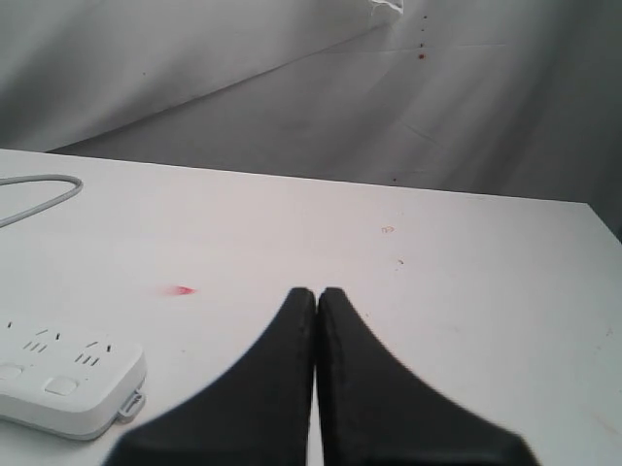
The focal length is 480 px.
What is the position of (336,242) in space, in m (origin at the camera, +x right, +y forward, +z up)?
(0.030, 0.539, -0.033)

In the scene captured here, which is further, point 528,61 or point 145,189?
point 528,61

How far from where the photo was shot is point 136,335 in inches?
15.45

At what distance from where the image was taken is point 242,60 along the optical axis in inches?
34.21

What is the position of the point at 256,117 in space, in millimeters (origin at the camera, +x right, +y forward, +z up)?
(-104, 920, 183)

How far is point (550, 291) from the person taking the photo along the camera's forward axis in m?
0.48

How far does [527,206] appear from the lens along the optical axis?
64.3cm

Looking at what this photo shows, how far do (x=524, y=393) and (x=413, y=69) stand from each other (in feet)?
2.06

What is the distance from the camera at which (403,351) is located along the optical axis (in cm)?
39.2

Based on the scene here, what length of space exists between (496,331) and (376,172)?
1.864 ft

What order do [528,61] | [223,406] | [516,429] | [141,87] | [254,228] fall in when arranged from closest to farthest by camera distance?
[223,406], [516,429], [254,228], [528,61], [141,87]

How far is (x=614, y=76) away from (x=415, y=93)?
13.04 inches

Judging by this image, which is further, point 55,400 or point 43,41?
point 43,41

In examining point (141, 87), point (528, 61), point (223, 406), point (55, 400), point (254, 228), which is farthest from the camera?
point (141, 87)

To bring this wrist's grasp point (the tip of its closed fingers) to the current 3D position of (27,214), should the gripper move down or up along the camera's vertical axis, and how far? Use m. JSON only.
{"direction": "up", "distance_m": 0.032}

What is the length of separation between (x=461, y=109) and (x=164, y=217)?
0.58 metres

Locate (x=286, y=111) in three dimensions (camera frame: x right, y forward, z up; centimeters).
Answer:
(-4.5, 91.0, 19.3)

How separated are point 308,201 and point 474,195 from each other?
9.20 inches

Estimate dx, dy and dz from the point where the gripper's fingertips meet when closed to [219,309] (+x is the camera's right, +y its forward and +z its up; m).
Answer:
(-0.082, 0.306, -0.052)

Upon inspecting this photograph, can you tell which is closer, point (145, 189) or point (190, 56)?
point (145, 189)

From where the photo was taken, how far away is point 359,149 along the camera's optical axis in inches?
36.83

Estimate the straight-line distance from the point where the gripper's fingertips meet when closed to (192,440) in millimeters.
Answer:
68

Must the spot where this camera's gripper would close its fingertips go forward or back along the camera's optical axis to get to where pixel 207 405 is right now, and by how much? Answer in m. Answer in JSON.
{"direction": "back", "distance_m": 0.055}

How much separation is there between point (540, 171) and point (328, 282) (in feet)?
2.07

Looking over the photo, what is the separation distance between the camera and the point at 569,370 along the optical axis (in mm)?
384

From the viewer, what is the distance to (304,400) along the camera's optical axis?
6.7 centimetres

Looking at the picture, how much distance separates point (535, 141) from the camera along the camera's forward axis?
0.89m
